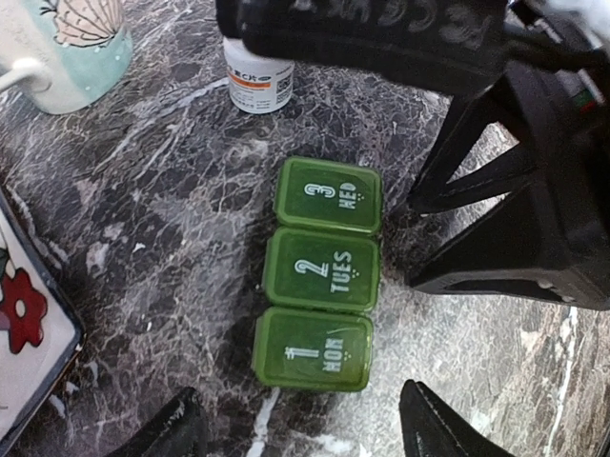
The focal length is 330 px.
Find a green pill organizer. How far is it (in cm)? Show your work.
Location: (319, 276)
Edge pixels: (264, 263), (378, 276)
Span in pixels = sqrt((378 - 264)^2 + (276 - 263)^2) = 115 px
Real span ≈ 4.2 cm
Distance from the camera = focal length * real span / span in pixels = 330 * 4.2 / 115 = 12.1 cm
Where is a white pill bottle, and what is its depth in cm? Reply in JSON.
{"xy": [258, 80], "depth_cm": 13.3}
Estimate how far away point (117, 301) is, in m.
0.128
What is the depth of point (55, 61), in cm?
11.1
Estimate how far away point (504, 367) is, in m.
0.135
